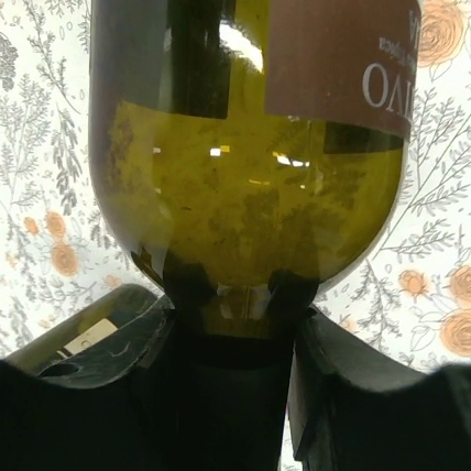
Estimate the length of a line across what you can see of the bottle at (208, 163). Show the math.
Physical size ≈ 6.9 cm
Endpoints: (90, 162), (400, 166)
Apparent size = √((400 − 90)² + (166 − 162)²) = 310 px
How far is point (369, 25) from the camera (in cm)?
7.8
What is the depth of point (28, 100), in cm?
43.0
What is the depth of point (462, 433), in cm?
3.6
